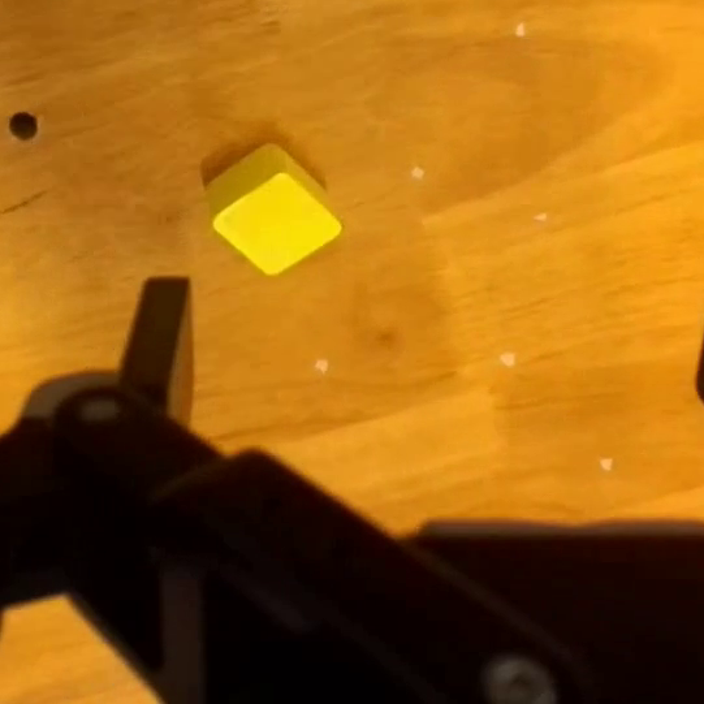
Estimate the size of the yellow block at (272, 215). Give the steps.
Actual size ≈ 3.7 cm
Endpoints: (237, 164), (303, 258)
Apparent size = √((303 - 237)² + (258 - 164)²) = 115 px
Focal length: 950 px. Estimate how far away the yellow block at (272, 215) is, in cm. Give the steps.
Depth = focal length · actual size / apparent size = 950 · 3.7 / 115 = 30.6 cm
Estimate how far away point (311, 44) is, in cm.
30.2
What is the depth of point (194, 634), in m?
0.098
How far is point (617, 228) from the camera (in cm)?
33.6
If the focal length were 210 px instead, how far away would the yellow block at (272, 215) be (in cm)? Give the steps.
Depth = focal length · actual size / apparent size = 210 · 3.7 / 115 = 6.8 cm
